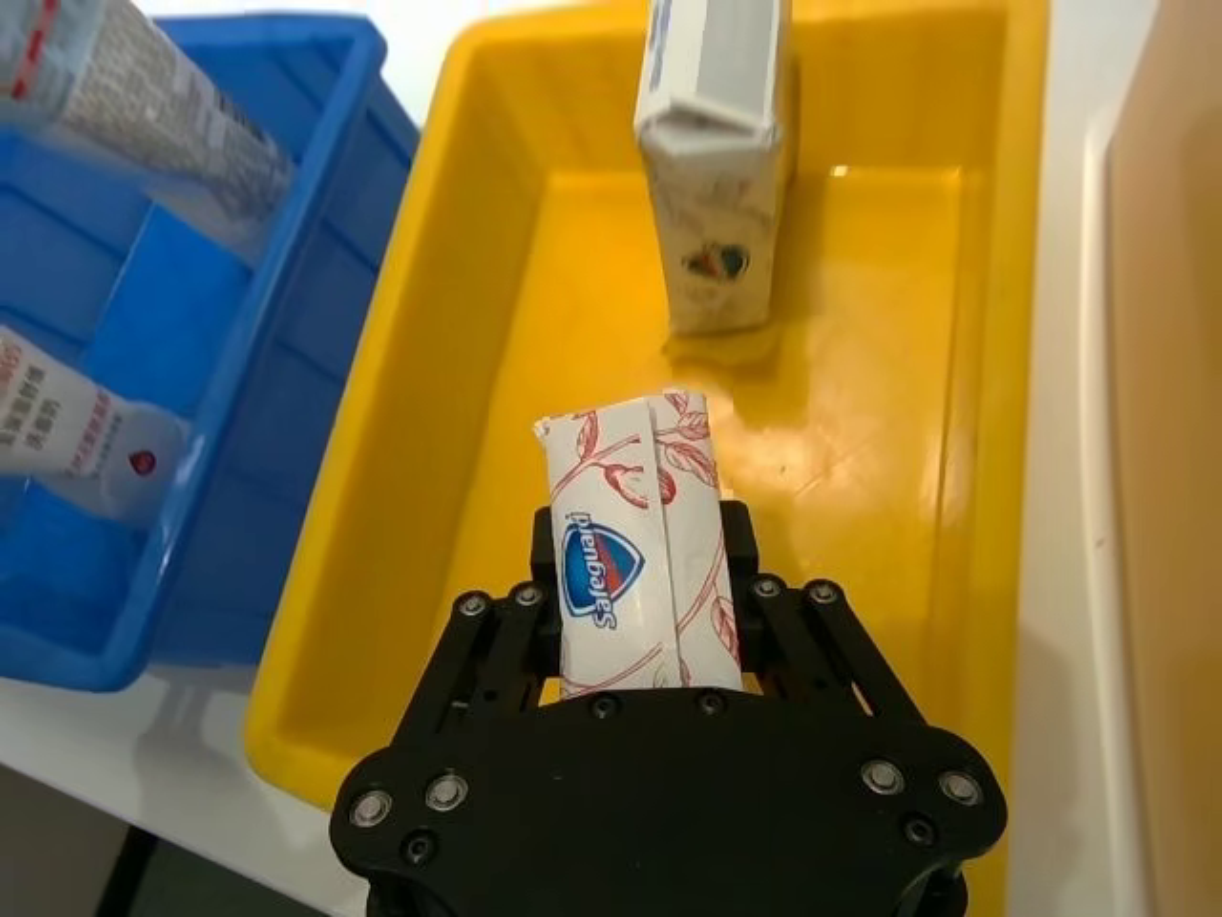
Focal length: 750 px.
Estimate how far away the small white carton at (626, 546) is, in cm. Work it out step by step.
Physical size ~ 3.5 cm
Edge pixels: (554, 553), (721, 538)
Apparent size = sqrt((721 - 554)**2 + (553 - 538)**2) = 168 px
Depth = focal length * physical size / apparent size = 750 * 3.5 / 168 = 15.6 cm
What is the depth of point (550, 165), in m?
0.298
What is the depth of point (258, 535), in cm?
25.8
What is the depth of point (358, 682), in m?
0.220
